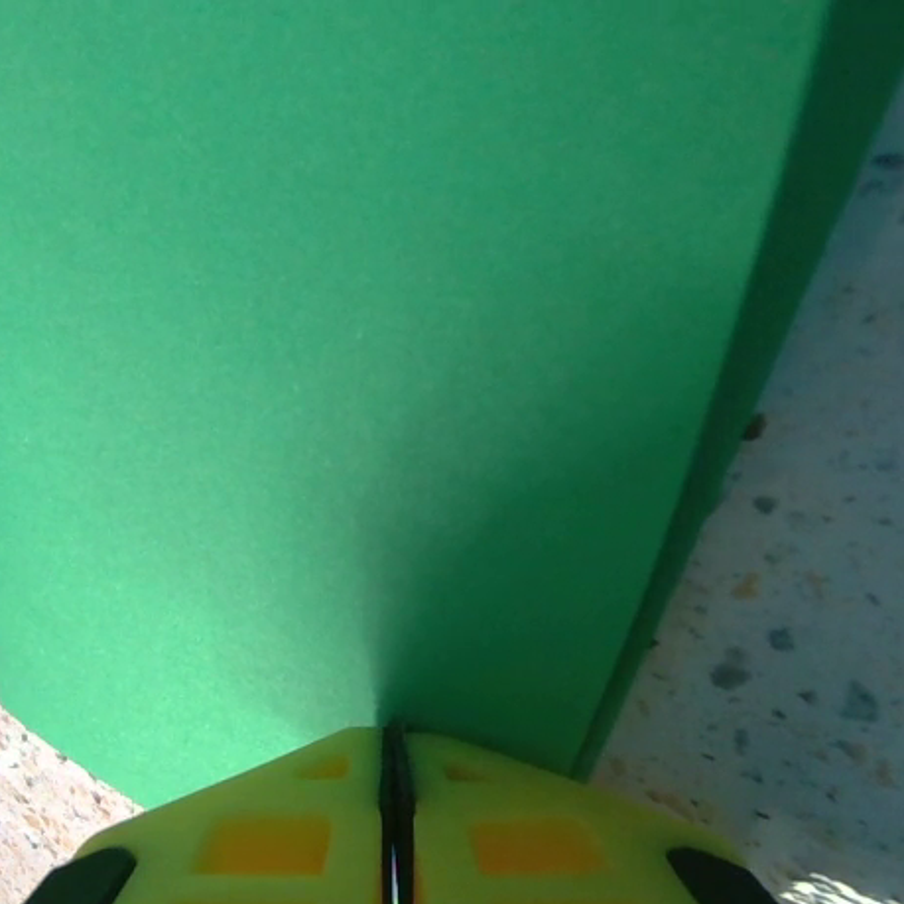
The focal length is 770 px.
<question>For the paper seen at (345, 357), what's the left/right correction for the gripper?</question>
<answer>My estimate is 0.2 inches left.</answer>
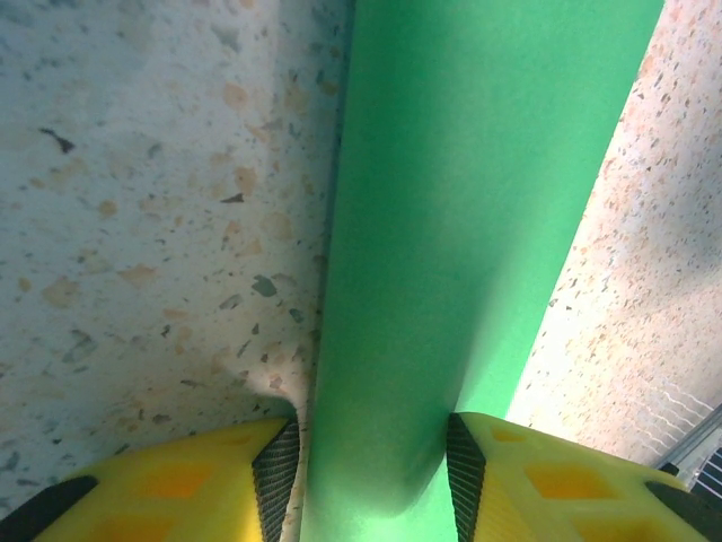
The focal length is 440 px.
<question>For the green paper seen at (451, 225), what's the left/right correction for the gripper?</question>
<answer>My estimate is 0.5 inches right.</answer>
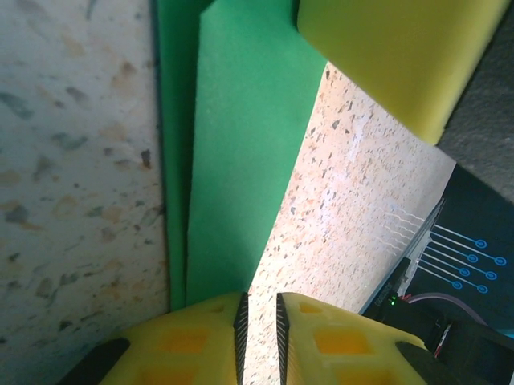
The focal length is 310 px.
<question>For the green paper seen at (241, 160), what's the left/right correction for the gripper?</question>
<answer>My estimate is 0.2 inches left.</answer>
